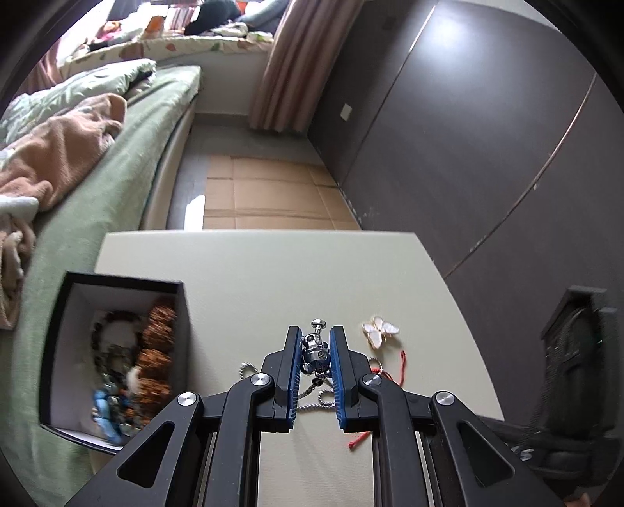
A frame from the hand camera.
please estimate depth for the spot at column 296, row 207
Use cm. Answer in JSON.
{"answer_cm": 102.6}
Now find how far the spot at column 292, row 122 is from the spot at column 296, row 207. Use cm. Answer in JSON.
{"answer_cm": 81.7}
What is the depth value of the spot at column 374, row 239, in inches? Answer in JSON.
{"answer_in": 12.7}
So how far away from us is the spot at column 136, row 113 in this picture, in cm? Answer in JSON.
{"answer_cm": 37.0}
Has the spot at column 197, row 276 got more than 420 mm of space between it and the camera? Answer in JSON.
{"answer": false}
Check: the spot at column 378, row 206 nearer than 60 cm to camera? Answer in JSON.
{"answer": false}
